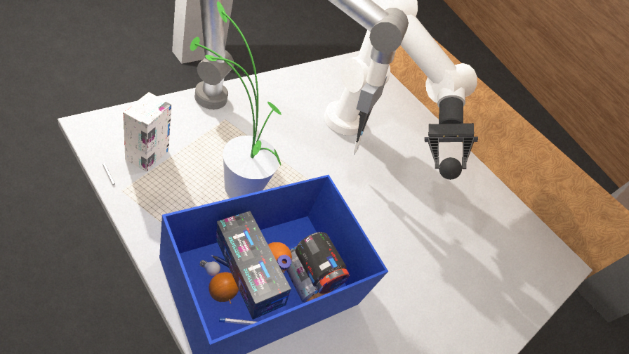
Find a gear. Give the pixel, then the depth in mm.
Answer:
[286, 260], 906 mm

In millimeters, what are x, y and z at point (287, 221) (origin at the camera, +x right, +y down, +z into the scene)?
(-68, 112, 1097)

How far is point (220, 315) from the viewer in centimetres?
90.6

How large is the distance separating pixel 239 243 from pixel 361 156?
0.587m

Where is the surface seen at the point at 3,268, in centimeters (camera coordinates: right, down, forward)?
(-102.9, 30.4, 144.7)

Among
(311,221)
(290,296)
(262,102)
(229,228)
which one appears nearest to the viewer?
(229,228)

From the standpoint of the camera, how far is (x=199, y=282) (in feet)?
3.072

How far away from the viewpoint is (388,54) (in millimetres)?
995

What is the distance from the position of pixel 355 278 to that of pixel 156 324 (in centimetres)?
83.7

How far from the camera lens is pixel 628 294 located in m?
1.965

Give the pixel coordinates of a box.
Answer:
(147, 130)

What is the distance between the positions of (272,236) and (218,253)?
137 millimetres

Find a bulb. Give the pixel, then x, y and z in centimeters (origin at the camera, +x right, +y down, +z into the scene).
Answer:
(210, 267), at (-21.3, 18.7, 89.9)

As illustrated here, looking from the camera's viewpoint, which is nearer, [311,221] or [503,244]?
[311,221]

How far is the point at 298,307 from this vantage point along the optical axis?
2.582 feet

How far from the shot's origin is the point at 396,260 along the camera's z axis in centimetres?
112.9

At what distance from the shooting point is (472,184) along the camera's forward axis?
140.7 cm

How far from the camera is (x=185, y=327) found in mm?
851

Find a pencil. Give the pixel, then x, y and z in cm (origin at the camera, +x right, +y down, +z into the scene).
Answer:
(236, 321), at (-16.1, 29.7, 89.9)

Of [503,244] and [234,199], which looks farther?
[503,244]

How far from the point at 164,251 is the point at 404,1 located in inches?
32.18
